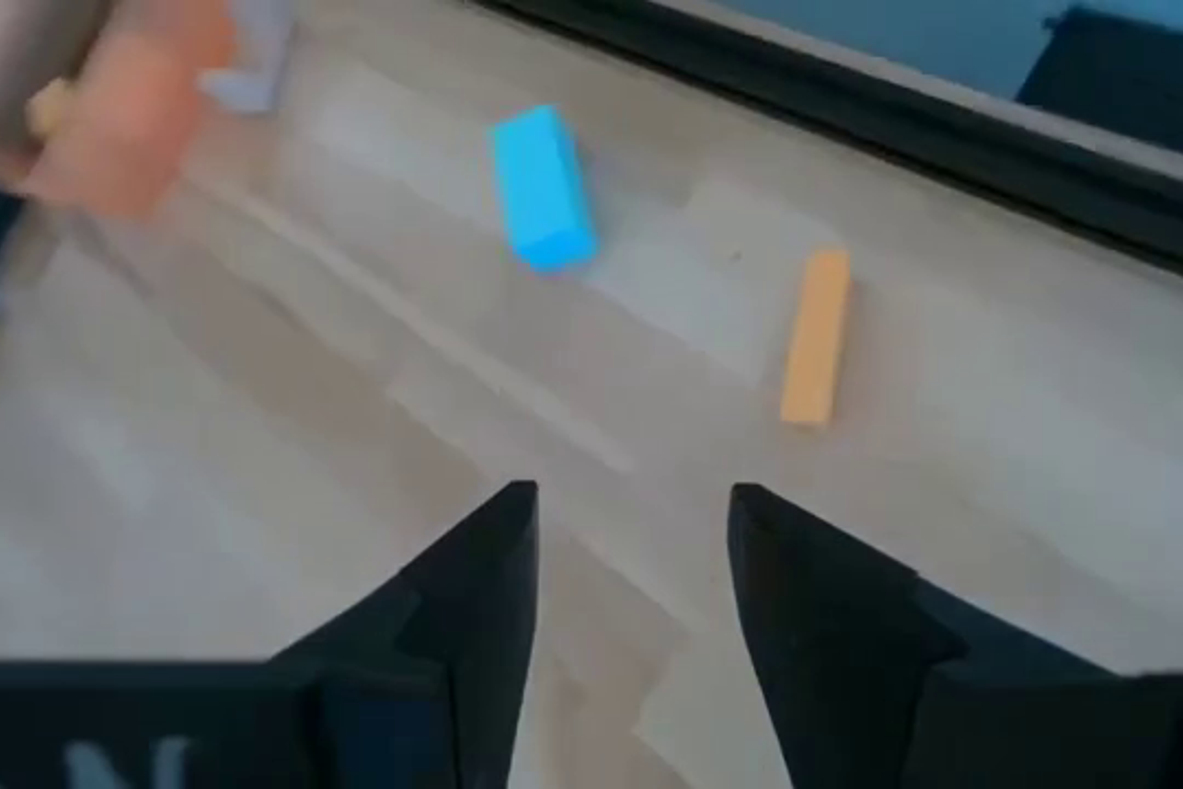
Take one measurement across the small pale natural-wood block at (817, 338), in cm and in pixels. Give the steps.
Actual size ≈ 6.3 cm
Edges: (804, 423), (831, 249)
Apparent size = √((831 − 804)² + (423 − 249)²) = 176 px
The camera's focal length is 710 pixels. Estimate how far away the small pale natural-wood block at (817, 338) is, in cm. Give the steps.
Distance = focal length × actual size ÷ apparent size = 710 × 6.3 ÷ 176 = 25.4 cm
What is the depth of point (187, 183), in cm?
44.1
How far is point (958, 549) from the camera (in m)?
0.250
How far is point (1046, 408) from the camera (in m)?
0.247
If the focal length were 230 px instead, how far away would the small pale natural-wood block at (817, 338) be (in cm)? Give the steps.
Distance = focal length × actual size ÷ apparent size = 230 × 6.3 ÷ 176 = 8.2 cm
